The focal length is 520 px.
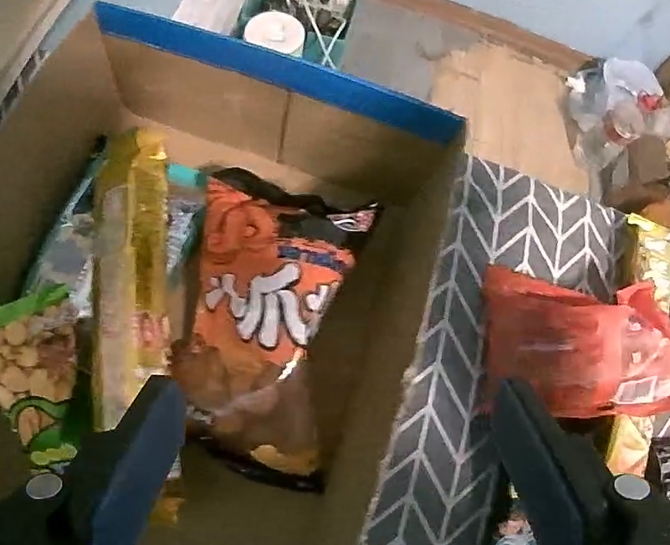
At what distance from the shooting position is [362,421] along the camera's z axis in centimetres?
24.5

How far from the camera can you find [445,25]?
4.380 ft

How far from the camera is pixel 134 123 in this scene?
1.102ft

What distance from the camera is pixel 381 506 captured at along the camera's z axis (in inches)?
11.45

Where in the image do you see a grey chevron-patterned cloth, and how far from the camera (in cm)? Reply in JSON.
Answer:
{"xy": [514, 218], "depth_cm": 36.6}

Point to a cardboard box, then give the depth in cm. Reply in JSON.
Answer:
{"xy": [339, 119], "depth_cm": 27.7}

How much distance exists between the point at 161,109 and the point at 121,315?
0.152m

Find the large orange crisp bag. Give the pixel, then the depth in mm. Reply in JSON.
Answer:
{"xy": [267, 302], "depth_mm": 248}

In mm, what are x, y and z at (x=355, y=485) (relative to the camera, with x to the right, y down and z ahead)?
(9, 94, 213)

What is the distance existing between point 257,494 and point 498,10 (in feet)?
4.635

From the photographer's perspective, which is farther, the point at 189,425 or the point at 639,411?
the point at 639,411

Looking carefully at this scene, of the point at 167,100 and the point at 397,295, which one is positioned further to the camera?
the point at 167,100

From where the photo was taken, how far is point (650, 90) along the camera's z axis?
1182 mm

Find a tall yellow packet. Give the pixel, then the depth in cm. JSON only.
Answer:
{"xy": [130, 261], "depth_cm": 25.5}

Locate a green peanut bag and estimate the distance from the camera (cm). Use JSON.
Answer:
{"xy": [20, 353], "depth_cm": 21.4}

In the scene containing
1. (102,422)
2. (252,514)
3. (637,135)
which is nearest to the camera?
(102,422)

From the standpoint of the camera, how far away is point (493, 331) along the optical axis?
1.056 ft

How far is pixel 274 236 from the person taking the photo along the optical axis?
10.28 inches

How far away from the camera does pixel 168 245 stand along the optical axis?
0.984 feet

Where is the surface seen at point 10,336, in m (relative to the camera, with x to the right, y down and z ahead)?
(-0.160, 0.033, 0.216)

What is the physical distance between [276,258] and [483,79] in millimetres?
1242

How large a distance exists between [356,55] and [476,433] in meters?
1.147
